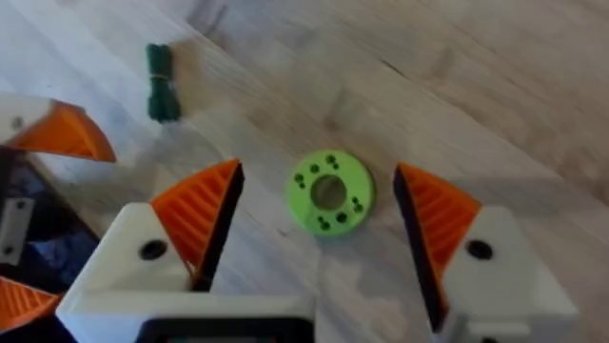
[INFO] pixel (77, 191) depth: 465 mm.
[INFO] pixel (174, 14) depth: 448 mm.
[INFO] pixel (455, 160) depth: 341 mm.
